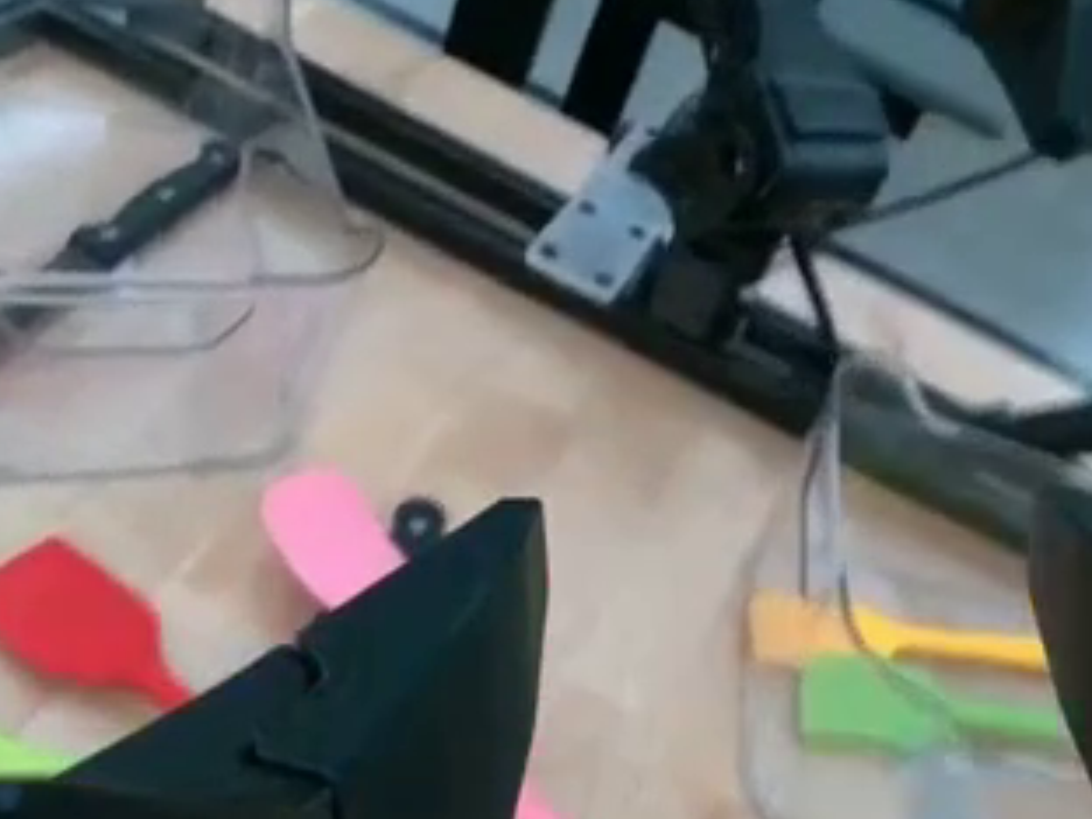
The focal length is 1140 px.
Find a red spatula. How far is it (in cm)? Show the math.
Location: (71, 621)
Opposite edges: (57, 678), (122, 587)
Size in pixels = sqrt((122 - 57)^2 + (678 - 587)^2) = 112 px
Actual size ≈ 3.5 cm
Depth = focal length * actual size / size in pixels = 1140 * 3.5 / 112 = 35.6 cm
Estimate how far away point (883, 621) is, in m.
0.498
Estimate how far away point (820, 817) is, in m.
0.417
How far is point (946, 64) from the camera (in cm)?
88.9
